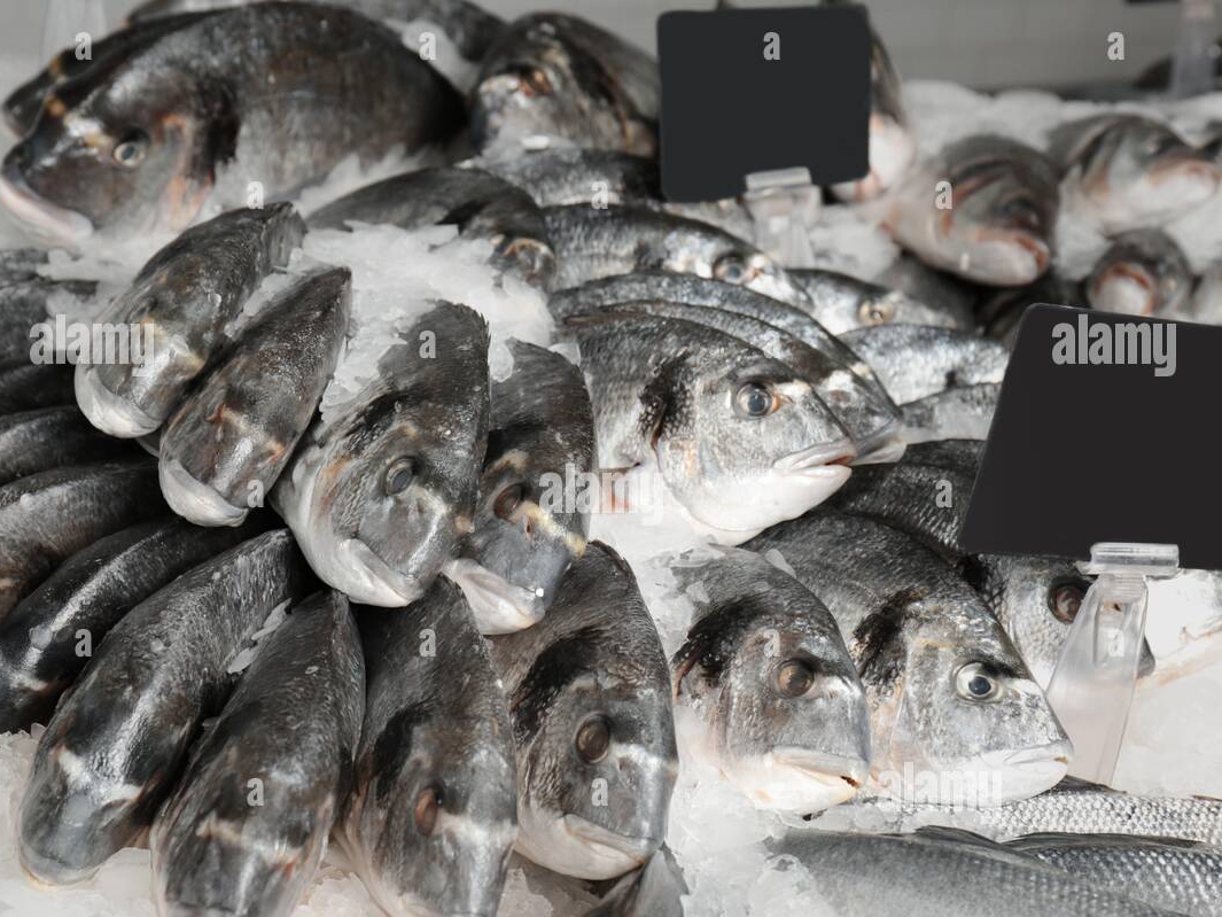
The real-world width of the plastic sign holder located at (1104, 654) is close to 1.1 inches.
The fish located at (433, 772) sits 23.1 inches from the camera.
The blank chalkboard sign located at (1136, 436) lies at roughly 28.7 inches from the camera.
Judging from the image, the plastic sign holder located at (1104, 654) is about 3.4 inches long.
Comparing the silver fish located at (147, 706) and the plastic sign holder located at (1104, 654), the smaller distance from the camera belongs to the silver fish.
